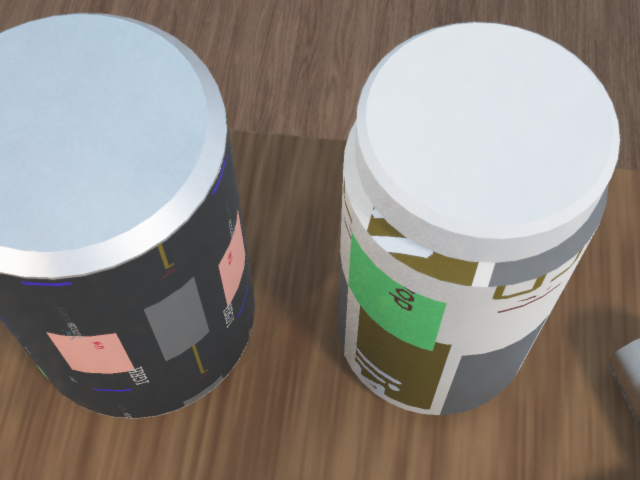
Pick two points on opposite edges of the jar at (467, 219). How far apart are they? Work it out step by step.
Actual span: about 5.7 cm
Endpoints: (343, 183), (582, 254)
Span in the image = sqrt((582 - 343)^2 + (254 - 183)^2) = 249 px
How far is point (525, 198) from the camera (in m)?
0.19
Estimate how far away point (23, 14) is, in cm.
123.0
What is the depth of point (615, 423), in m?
0.29
